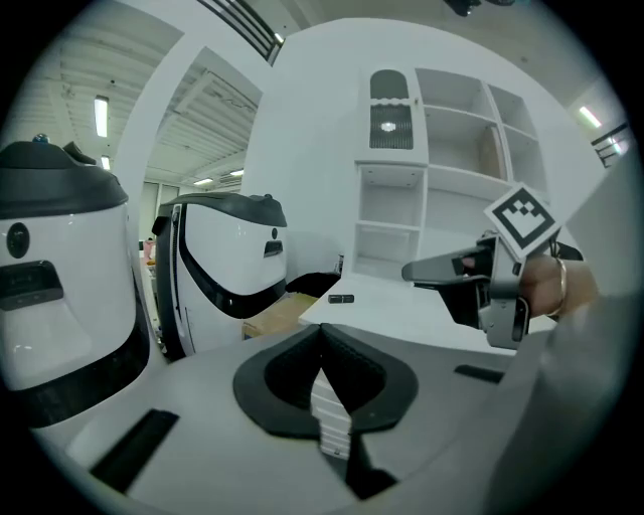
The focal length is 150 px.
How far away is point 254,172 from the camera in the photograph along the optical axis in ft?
3.65

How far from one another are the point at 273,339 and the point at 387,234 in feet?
2.67

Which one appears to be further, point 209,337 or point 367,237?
point 367,237

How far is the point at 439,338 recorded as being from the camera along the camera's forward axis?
24.7 centimetres

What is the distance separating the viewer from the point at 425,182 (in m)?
0.49

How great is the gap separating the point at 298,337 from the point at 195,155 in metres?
4.29

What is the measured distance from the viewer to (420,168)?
1.591ft

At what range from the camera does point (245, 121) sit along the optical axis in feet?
5.58

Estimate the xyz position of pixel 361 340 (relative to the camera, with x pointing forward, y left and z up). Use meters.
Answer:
(0.080, -0.024, -0.051)

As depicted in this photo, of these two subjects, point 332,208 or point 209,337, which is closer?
point 209,337

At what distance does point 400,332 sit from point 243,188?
142.4 centimetres

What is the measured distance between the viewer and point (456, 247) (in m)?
0.65

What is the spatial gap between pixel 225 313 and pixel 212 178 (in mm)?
4649

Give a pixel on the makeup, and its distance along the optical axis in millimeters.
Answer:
[342,298], 407 millimeters

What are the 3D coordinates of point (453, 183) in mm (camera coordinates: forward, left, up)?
(531, -619, 326)

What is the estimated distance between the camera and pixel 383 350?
0.07m

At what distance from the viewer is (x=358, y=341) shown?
7.8cm

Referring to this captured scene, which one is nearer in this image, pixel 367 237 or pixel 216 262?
pixel 216 262
